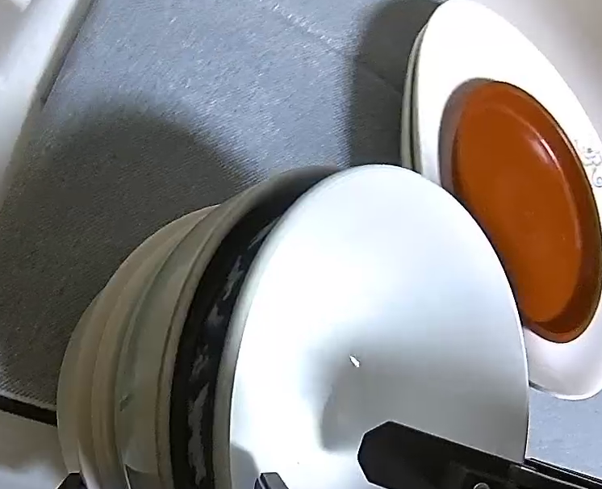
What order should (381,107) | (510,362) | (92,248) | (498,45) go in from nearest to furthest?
(510,362), (92,248), (381,107), (498,45)

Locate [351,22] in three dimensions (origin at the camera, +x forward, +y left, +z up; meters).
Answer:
(0.297, -0.029, 0.113)

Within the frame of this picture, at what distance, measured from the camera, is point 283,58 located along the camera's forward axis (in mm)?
264

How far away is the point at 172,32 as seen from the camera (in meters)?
0.231

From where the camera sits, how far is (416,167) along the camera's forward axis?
253mm

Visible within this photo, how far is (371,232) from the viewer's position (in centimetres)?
16.0

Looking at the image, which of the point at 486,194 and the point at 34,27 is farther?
the point at 486,194

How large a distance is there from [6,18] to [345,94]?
16.3 centimetres

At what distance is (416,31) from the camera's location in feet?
1.082

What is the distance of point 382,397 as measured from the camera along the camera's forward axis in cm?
17.9

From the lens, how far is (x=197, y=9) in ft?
0.789

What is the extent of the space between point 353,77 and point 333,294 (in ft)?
0.514

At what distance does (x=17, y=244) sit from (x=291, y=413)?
10.0cm

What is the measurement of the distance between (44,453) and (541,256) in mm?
285

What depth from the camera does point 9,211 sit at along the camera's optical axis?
0.179 m

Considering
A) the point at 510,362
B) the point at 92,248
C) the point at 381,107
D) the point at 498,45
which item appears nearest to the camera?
the point at 510,362

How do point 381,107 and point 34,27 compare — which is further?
point 381,107

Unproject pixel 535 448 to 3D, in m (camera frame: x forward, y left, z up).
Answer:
(0.324, -0.142, -0.111)

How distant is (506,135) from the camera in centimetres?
34.0

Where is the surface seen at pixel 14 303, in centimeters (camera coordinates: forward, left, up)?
(17.5, 8.9, -1.7)

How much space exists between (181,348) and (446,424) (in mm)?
102

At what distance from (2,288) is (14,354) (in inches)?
0.84
